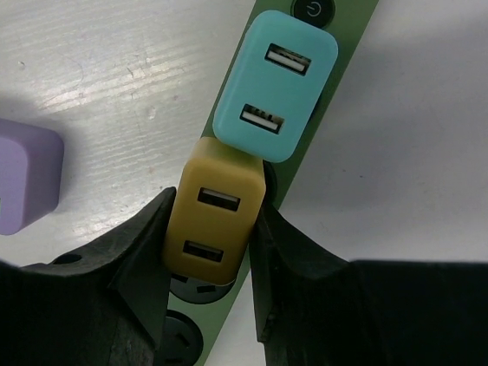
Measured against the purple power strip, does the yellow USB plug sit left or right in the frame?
Right.
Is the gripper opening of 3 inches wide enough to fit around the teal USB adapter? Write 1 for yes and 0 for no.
1
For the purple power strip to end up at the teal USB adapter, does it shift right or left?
Right.
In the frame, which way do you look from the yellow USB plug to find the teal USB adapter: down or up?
Up.
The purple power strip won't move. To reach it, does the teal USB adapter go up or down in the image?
Down.
